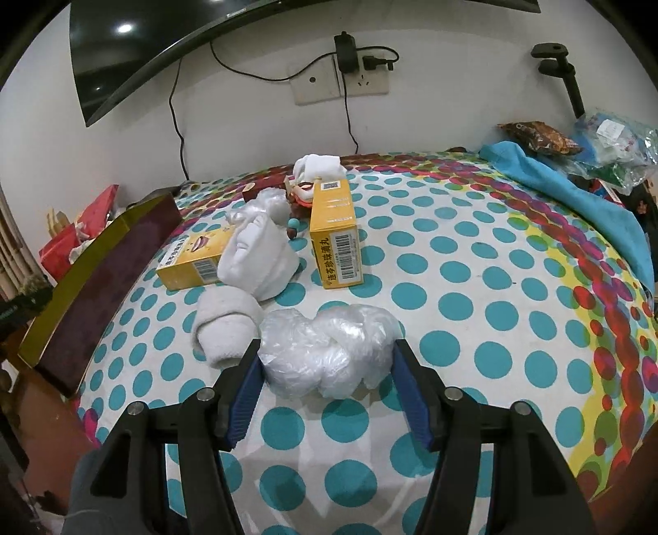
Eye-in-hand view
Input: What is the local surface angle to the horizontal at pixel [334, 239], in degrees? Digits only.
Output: 87
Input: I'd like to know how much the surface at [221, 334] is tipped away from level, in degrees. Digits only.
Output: 6
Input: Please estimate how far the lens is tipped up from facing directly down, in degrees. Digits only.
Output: 51
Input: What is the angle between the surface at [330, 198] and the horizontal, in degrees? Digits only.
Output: 1
